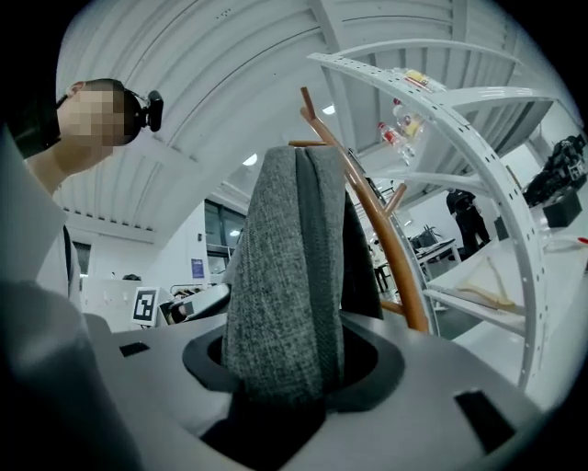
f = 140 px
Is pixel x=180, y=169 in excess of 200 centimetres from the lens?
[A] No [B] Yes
[A]

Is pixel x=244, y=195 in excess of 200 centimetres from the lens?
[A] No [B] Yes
[B]

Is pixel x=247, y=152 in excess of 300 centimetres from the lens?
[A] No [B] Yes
[A]

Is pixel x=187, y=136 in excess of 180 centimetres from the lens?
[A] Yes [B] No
[B]

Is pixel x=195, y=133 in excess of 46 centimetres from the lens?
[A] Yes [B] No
[A]

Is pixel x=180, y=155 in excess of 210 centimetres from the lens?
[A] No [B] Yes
[A]

